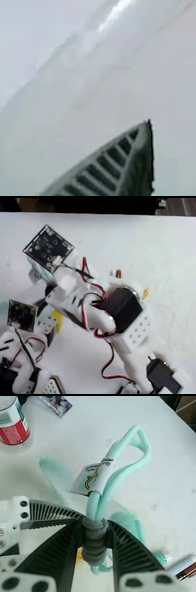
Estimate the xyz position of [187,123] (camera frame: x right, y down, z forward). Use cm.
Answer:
(6.3, 1.8, 31.3)

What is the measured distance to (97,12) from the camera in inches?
16.06

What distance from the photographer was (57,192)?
0.101 meters

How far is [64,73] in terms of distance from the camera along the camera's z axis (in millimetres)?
365

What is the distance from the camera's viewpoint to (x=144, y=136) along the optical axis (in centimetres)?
12.0

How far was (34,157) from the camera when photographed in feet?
1.058

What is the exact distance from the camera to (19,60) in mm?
385

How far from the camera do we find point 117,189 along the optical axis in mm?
102

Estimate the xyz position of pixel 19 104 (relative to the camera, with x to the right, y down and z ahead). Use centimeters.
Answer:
(-5.8, 0.4, 35.5)

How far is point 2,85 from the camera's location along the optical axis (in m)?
0.371

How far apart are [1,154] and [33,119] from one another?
3.3cm

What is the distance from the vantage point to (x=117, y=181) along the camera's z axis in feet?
0.343

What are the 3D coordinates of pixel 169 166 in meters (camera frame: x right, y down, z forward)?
(0.047, 0.045, 0.297)
